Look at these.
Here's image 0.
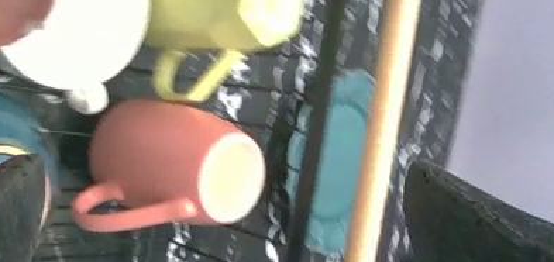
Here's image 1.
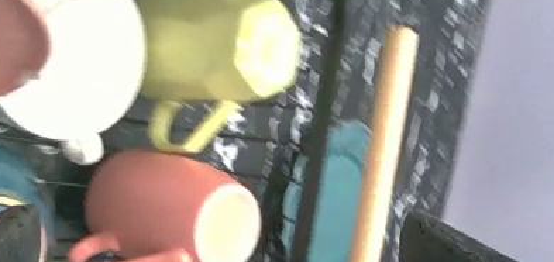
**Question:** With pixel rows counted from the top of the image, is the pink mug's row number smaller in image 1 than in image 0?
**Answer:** no

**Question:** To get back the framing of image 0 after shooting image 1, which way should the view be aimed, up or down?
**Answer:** down

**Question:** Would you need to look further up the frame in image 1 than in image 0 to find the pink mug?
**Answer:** no

